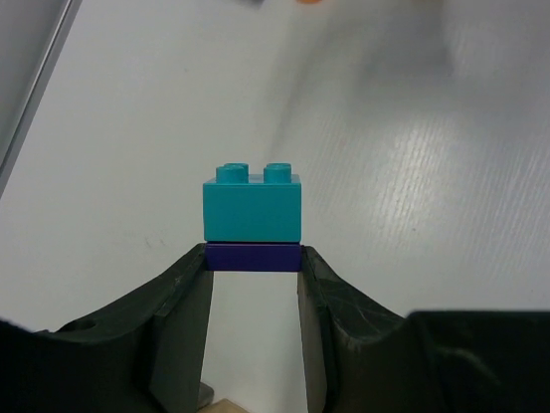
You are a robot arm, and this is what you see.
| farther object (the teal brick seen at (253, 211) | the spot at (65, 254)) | spot at (65, 254) |
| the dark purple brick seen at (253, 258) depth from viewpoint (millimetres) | 126 |
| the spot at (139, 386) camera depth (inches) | 2.7 |
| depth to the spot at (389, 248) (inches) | 12.2 |
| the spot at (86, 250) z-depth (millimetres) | 399 |
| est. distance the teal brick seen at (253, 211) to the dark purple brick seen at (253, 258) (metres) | 0.016 |
